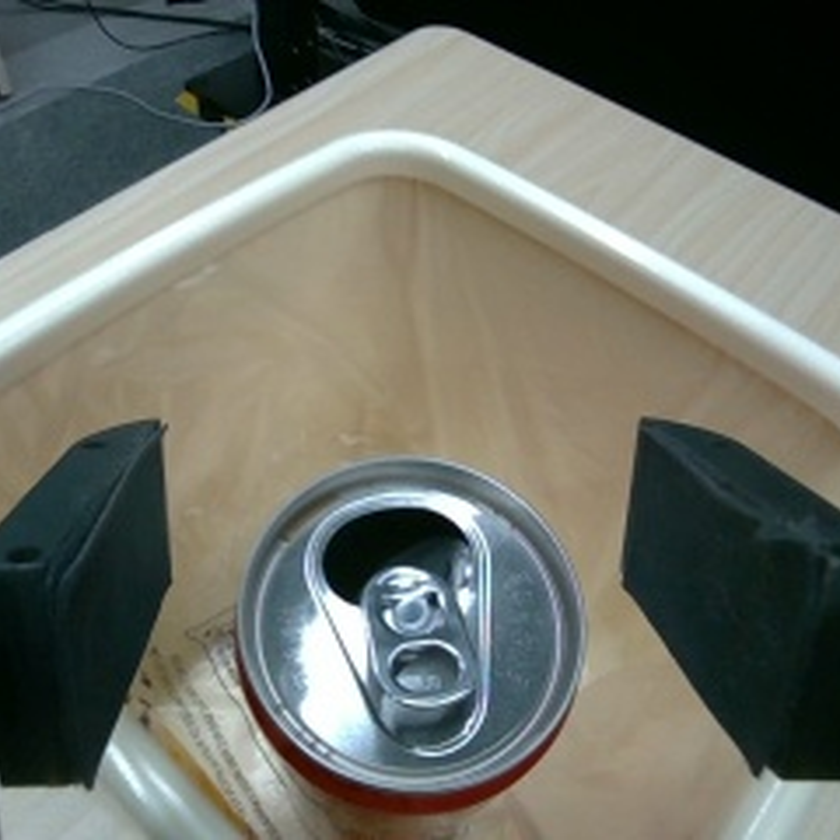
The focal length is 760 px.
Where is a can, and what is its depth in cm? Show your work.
Position in the image: (411, 607)
Edges: (291, 501), (524, 776)
Span in pixels = √((524 - 291)² + (776 - 501)²) = 360 px
Real span ≈ 4.7 cm
Depth = focal length · real span / span in pixels = 760 · 4.7 / 360 = 9.9 cm
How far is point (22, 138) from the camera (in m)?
1.47
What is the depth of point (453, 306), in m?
0.23
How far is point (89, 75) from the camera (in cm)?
160.1
